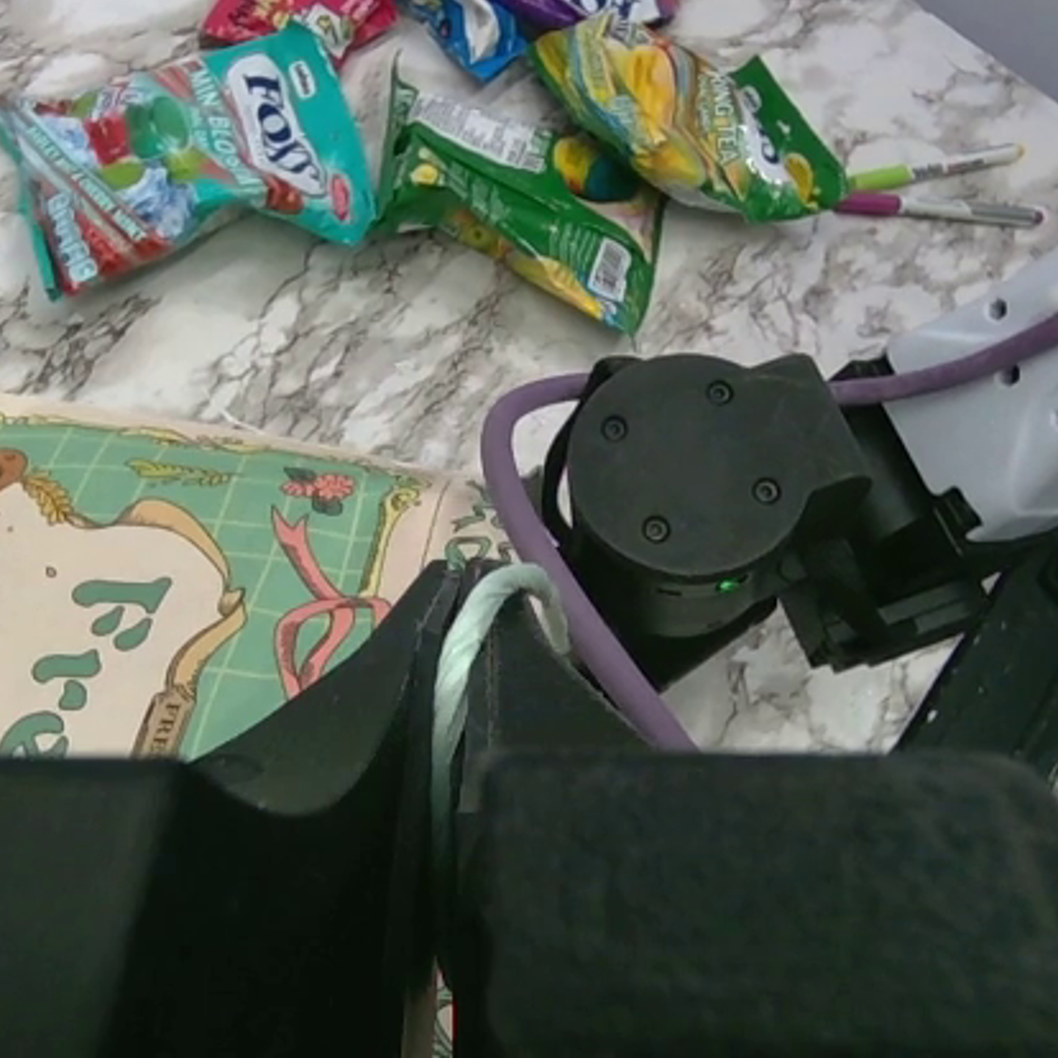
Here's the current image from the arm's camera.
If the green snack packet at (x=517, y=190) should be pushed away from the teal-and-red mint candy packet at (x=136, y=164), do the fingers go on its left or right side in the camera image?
left
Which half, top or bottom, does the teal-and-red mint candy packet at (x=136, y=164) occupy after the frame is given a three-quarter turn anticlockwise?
top
